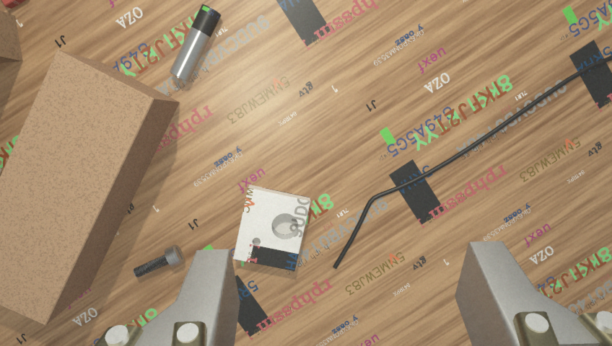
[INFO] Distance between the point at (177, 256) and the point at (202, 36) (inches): 7.7
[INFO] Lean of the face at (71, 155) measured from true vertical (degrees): 90
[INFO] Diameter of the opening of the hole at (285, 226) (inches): 1.0
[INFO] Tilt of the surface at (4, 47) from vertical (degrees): 0
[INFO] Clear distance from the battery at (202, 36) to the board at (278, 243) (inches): 4.2
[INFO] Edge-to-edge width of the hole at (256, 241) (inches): 0.3
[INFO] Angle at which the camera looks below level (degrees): 82
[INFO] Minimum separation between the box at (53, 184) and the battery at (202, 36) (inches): 0.7
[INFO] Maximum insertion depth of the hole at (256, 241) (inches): 0.4
